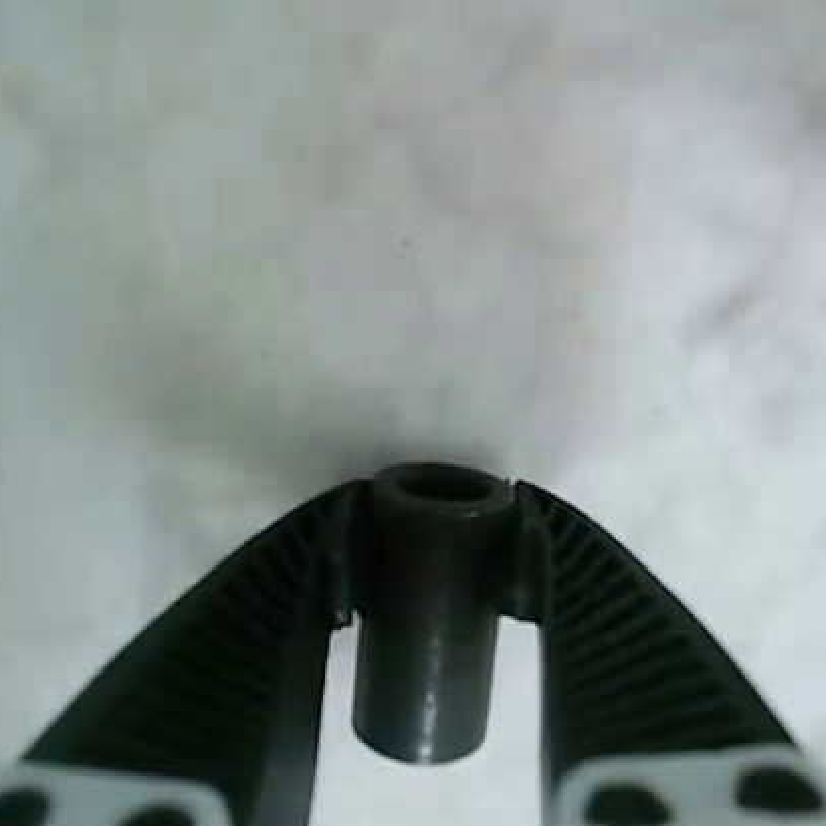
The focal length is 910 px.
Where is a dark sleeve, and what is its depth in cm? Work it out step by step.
Pixel: (433, 614)
Opposite edges: (447, 465), (447, 764)
Apparent size = 764 - 465 = 299 px
Actual size ≈ 4.0 cm
Distance from the camera = focal length × actual size / apparent size = 910 × 4.0 / 299 = 12.2 cm
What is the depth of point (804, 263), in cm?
12.6
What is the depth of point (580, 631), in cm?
9.9
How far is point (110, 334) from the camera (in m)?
0.121
